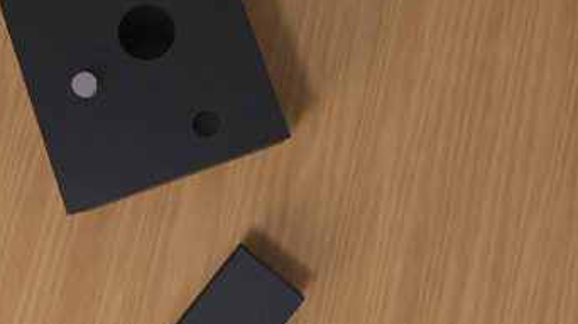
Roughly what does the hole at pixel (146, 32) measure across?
3 centimetres

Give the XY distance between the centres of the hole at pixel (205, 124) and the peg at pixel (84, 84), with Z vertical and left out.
6 centimetres

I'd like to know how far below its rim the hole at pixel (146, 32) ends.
5 centimetres

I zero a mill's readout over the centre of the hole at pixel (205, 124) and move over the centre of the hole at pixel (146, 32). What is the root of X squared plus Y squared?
6 centimetres

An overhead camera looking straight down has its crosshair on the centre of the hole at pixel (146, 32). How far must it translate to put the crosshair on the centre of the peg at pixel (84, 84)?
4 centimetres

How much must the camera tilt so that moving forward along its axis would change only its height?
5°

